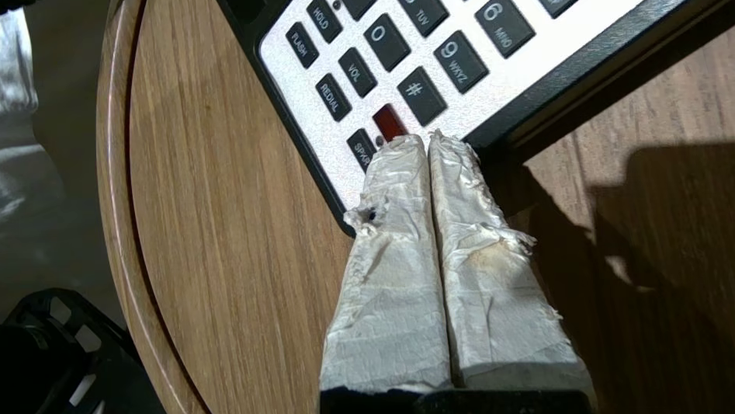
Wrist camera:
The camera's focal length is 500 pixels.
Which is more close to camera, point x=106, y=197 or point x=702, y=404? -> point x=702, y=404
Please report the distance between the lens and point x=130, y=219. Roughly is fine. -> 11 inches
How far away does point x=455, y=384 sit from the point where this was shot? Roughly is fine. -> 3 inches
